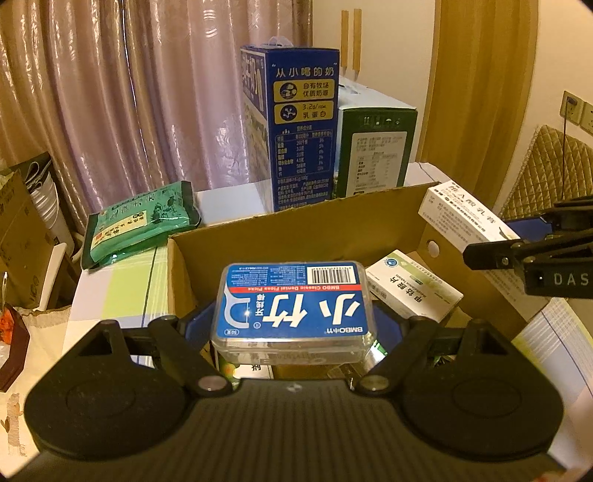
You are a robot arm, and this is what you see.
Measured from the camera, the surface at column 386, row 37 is 22.6 in away.
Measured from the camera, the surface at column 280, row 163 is 13.5 in away.
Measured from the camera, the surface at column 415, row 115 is 13.4 in away.
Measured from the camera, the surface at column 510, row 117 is 24.1 in away.
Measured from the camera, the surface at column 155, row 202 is 16.2 in away.
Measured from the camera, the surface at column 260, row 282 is 5.4 in away.
